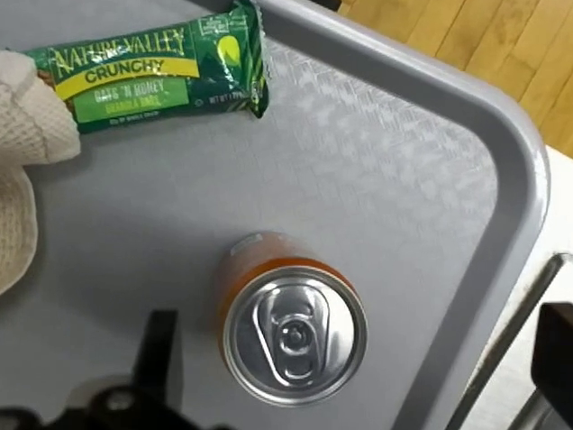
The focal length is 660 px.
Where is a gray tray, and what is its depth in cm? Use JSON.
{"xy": [386, 165], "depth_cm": 33.7}
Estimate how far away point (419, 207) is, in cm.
34.0
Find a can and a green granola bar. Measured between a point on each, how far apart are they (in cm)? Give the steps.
Can: at (290, 312), depth ~ 24.0 cm
Green granola bar: at (182, 68), depth ~ 30.4 cm
Offset in the image plane ~ 11.6 cm
Depth offset = 30.4 - 24.0 = 6.4 cm
Distance = sqrt(offset in the image plane**2 + depth offset**2) = sqrt(11.6**2 + 6.4**2) = 13.2 cm
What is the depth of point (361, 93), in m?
0.331
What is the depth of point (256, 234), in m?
0.329
